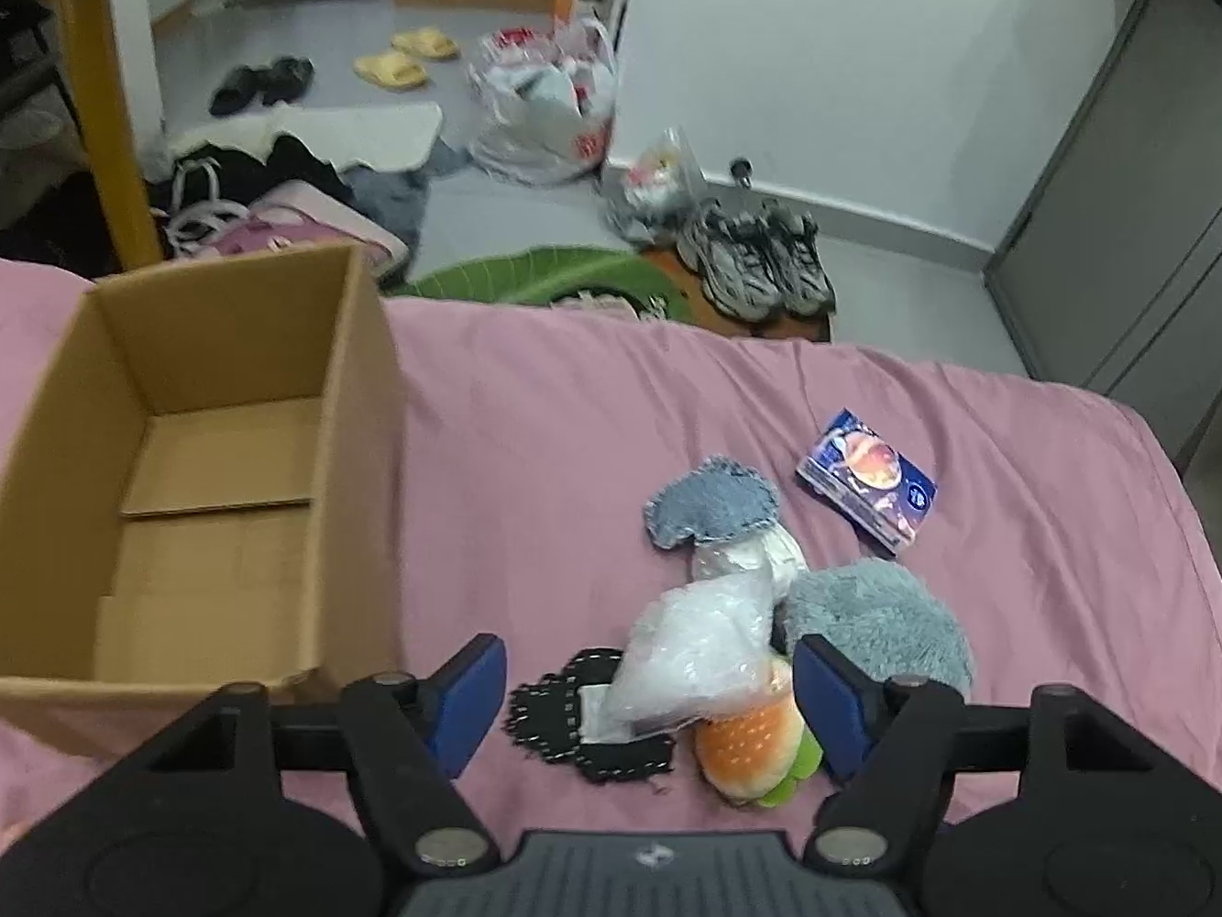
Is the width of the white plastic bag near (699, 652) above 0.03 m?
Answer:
yes
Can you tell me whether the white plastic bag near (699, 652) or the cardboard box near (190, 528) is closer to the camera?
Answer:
the white plastic bag
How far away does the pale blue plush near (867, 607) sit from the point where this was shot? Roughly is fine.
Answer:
~24 cm
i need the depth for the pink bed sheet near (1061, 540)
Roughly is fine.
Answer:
~34 cm
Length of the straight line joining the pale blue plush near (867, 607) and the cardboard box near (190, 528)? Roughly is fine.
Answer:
~29 cm
